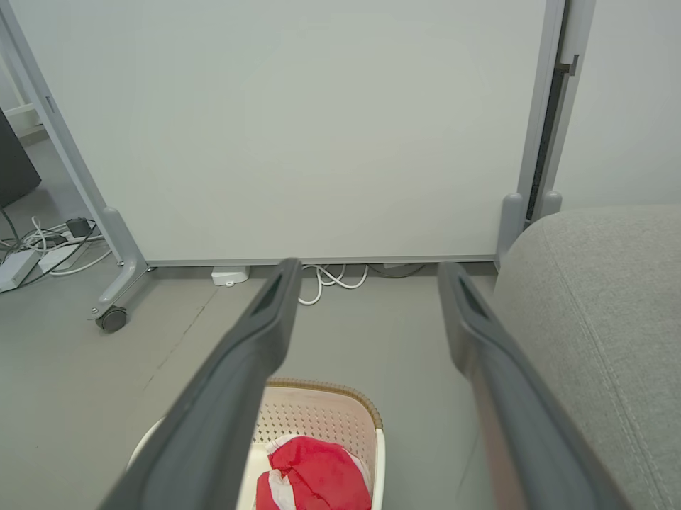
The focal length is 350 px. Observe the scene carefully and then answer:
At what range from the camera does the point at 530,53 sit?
0.558 meters

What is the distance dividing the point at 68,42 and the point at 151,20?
188mm

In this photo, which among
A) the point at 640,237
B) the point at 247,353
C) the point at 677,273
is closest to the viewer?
the point at 247,353

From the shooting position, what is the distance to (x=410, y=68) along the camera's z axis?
0.605 m

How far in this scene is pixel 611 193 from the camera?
0.674 metres

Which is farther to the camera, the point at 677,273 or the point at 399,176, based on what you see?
the point at 399,176

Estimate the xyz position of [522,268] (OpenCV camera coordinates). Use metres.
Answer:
(0.232, 0.017, 0.423)

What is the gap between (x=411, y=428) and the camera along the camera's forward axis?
0.583 metres

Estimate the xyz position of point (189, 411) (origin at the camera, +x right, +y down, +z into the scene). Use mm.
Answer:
(-27, 28, 65)

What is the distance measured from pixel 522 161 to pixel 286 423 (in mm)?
650

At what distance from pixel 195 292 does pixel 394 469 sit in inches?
26.93

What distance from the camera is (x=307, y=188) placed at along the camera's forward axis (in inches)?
30.70

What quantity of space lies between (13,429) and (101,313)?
0.269 m

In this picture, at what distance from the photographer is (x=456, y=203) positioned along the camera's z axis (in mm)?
743

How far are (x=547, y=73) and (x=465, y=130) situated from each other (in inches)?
6.61

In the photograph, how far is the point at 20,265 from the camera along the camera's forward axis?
1161 mm

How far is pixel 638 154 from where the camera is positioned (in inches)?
24.21

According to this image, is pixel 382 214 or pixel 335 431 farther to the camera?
pixel 382 214

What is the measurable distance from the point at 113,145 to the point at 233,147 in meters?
0.276

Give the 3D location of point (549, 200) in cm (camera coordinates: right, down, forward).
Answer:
(44.8, -11.7, 70.2)

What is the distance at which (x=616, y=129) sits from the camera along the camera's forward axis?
598 mm

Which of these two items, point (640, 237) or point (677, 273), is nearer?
point (677, 273)

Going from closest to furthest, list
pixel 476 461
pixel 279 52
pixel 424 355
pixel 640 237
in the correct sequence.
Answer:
pixel 640 237 < pixel 476 461 < pixel 279 52 < pixel 424 355
